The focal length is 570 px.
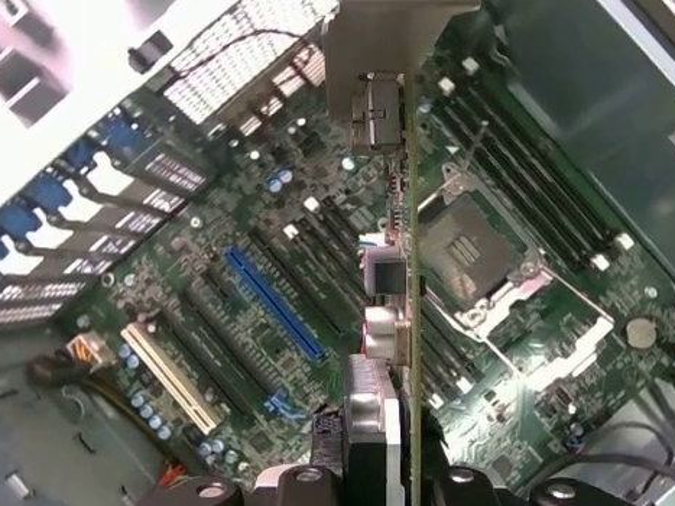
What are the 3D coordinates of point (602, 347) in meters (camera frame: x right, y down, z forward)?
(0.171, 0.061, 0.362)

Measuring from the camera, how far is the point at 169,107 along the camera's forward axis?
29.2 centimetres

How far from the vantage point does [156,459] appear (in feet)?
1.194

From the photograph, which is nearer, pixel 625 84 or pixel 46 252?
pixel 625 84

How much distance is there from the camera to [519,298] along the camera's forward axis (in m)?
0.357

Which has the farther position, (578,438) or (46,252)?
(578,438)

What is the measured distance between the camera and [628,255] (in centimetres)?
36.5

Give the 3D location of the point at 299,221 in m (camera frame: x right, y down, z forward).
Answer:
(-0.024, -0.020, 0.364)

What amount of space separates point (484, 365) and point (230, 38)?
24.6 centimetres

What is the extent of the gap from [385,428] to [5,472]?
0.220m

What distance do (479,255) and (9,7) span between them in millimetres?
349

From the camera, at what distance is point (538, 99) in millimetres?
351

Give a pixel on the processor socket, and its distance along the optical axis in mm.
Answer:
(471, 246), 368 mm

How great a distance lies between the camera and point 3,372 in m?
0.304

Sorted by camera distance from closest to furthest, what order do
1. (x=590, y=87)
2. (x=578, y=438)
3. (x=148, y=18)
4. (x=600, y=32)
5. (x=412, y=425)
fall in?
(x=412, y=425), (x=600, y=32), (x=590, y=87), (x=578, y=438), (x=148, y=18)

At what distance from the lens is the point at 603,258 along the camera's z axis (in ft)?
1.142

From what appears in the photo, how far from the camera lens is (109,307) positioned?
1.244 ft

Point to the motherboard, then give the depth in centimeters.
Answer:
(249,195), 37.8 centimeters

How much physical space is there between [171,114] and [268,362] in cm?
16.6
